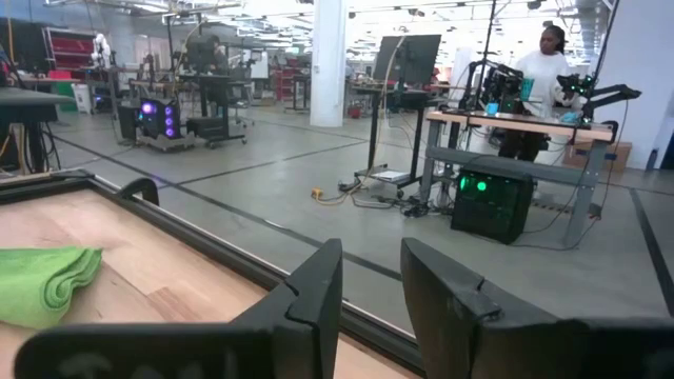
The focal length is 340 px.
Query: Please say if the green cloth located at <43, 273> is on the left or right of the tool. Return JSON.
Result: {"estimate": "left"}
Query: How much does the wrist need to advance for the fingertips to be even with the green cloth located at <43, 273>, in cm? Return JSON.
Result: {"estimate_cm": 20.3}
